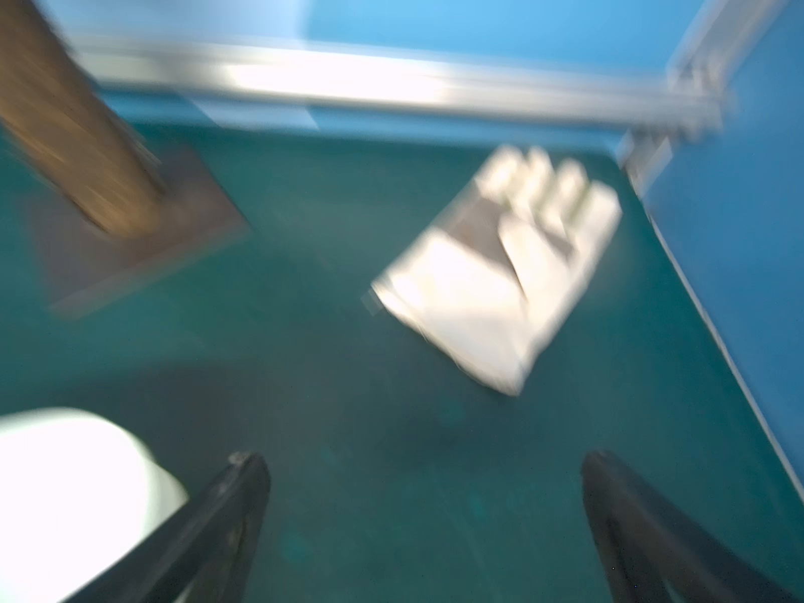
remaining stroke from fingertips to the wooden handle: 0.16 meters.
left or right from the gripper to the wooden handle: Left.
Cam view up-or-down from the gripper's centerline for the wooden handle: Up.
